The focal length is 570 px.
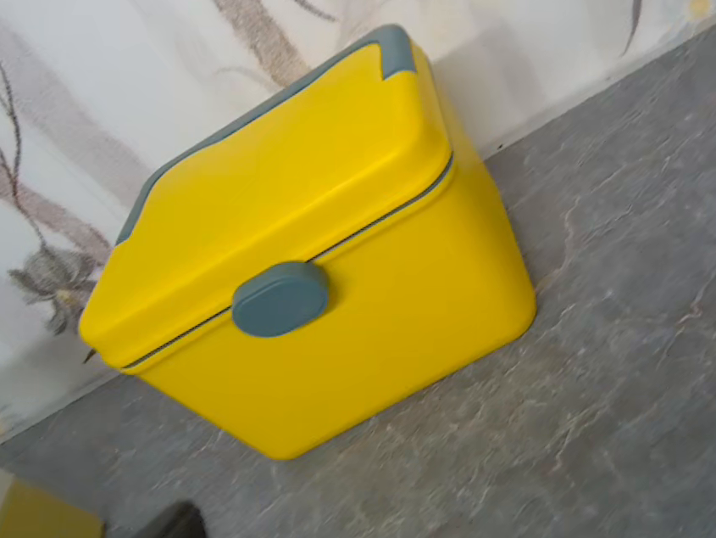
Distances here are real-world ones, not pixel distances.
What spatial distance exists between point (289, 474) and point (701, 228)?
0.995 feet

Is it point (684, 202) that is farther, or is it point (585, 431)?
point (684, 202)

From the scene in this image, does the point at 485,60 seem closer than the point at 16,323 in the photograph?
Yes

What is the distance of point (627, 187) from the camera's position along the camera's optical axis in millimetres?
372

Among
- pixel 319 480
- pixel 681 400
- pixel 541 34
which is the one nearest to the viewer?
pixel 681 400

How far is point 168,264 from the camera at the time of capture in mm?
330

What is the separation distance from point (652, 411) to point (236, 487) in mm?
284

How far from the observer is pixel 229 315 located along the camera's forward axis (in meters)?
0.322

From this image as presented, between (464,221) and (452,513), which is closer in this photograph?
(464,221)

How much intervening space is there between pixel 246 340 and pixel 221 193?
80mm

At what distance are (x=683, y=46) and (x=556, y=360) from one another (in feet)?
0.939

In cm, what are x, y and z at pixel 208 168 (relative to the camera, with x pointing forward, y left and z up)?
(38.4, 8.9, 6.1)

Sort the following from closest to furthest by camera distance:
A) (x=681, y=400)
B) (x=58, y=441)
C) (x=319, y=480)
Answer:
(x=681, y=400) → (x=319, y=480) → (x=58, y=441)

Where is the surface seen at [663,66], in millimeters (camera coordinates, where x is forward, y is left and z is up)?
(422, -251, 156)

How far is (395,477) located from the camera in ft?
1.155

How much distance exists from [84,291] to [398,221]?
0.460m

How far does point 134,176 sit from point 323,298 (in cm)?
33.6

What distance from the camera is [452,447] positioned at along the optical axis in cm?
33.8

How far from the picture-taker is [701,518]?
23.5 cm

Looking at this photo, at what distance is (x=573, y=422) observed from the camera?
299 mm

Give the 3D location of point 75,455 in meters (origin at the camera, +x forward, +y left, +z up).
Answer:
(0.596, 0.240, -0.150)

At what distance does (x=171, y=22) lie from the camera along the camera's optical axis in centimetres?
49.0

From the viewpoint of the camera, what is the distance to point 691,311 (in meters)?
0.290
